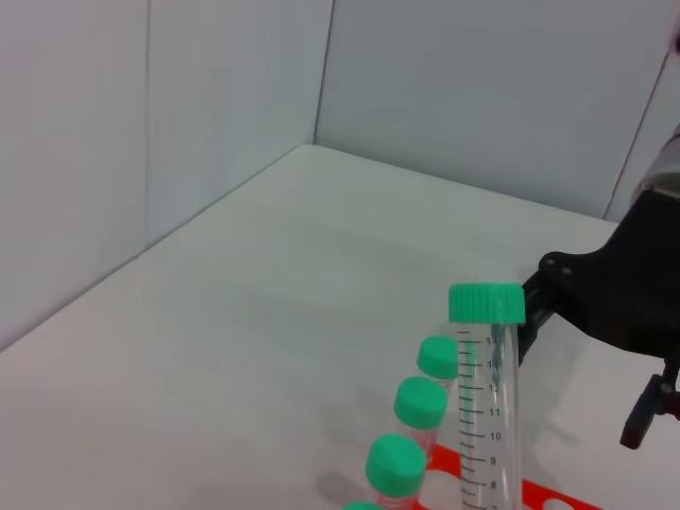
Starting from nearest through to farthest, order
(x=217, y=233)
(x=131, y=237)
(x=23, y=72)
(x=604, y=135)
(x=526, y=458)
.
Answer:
1. (x=23, y=72)
2. (x=526, y=458)
3. (x=131, y=237)
4. (x=217, y=233)
5. (x=604, y=135)

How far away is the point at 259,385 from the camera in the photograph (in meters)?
0.426

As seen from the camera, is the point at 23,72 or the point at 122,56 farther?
the point at 122,56

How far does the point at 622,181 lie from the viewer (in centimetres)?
75.7

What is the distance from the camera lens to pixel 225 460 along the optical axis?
36.8 centimetres

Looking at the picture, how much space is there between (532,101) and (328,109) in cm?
24.6

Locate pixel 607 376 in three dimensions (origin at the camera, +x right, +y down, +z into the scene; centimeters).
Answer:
(21.0, 9.1, 50.1)

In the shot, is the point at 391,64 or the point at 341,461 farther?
the point at 391,64

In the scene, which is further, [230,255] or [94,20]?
[230,255]

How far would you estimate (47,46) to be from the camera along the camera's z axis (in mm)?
368

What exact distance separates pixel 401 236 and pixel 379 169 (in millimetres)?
178

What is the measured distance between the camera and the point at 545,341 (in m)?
0.528

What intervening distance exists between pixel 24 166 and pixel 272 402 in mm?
206

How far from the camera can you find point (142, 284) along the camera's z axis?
50.4 cm

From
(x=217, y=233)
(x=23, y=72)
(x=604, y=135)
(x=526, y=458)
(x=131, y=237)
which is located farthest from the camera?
(x=604, y=135)

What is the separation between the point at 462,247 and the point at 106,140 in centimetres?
36.1

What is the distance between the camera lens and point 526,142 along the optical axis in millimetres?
766

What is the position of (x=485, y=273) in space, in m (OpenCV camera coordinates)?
(0.144, 0.015, 0.613)

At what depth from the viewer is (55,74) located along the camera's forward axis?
382 millimetres

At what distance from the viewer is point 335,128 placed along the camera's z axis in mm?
828

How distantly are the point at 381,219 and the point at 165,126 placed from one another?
25.8cm

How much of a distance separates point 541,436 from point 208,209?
1.201 feet

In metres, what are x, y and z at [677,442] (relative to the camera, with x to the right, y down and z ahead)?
(0.236, 0.127, 0.448)
